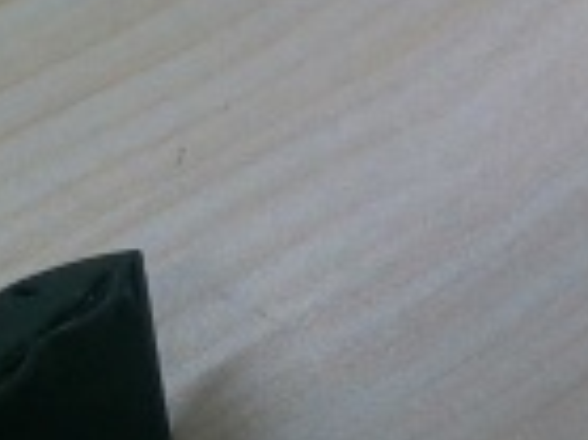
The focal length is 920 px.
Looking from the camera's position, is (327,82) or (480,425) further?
(327,82)

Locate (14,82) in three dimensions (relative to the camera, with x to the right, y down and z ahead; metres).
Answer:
(-0.034, -0.018, 0.131)

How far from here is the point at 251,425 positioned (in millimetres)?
102

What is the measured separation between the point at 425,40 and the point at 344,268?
0.033 metres

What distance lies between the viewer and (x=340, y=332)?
0.105 m

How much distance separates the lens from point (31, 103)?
5.07 inches

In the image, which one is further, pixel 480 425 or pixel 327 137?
pixel 327 137

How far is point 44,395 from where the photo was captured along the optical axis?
2.97 inches

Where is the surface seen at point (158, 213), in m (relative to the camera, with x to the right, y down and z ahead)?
(-0.015, -0.001, 0.117)

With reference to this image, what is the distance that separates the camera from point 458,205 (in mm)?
108

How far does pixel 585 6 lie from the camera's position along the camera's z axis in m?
0.117

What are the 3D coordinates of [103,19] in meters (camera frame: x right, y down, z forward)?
(-0.024, -0.027, 0.133)

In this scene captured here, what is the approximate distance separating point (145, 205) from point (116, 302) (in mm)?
35

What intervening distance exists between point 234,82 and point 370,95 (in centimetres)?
1.8

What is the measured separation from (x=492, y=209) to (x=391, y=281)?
15mm

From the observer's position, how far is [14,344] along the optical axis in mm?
75

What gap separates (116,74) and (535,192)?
0.057 m

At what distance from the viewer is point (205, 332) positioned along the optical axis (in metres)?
0.109

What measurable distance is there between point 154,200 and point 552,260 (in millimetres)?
48

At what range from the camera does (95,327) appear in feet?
0.267
